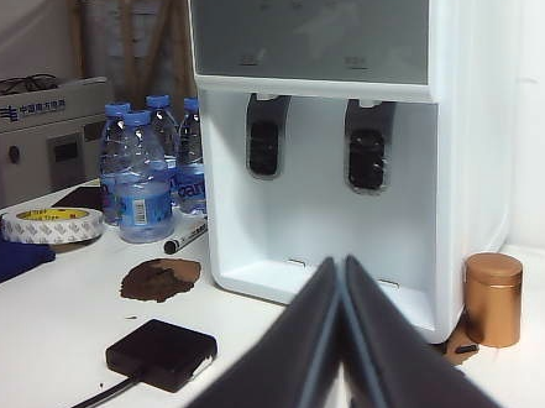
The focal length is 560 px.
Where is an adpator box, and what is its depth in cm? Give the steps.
Location: (163, 354)
Endpoints: (118, 342), (204, 368)
Size in the image = sqrt((204 - 118)^2 + (368 - 342)^2) = 90 px
Actual size: about 7.4 cm
Distance from the camera = focal length * actual size / size in the image = 560 * 7.4 / 90 = 46.0 cm
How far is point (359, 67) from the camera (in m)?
0.434
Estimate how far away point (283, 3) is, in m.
0.457
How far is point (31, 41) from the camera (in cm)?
217.9
